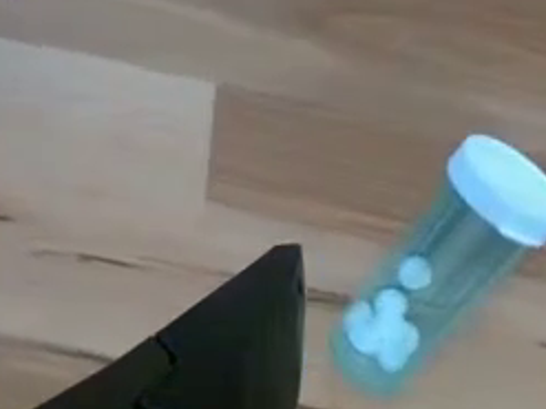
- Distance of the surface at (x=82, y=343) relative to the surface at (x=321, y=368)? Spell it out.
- seven centimetres
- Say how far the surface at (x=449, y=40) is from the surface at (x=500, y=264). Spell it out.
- six centimetres
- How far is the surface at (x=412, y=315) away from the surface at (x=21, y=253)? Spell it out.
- eleven centimetres
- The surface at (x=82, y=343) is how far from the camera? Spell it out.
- twenty-two centimetres
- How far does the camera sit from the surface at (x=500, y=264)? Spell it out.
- seventeen centimetres
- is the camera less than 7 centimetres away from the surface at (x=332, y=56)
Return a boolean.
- false
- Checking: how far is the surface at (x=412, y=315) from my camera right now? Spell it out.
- eighteen centimetres
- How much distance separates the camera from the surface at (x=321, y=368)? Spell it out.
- twenty centimetres
